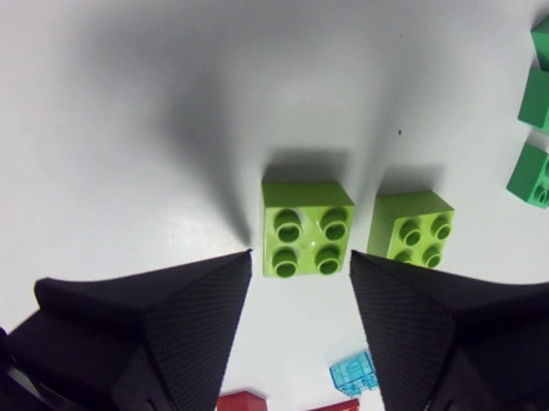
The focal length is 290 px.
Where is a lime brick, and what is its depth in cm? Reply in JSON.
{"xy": [306, 228], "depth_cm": 9.5}
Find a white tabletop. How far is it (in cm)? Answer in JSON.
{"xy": [105, 99], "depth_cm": 8.0}
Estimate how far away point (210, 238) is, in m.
0.113
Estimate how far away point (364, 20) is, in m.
0.088
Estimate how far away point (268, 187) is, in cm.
10.3
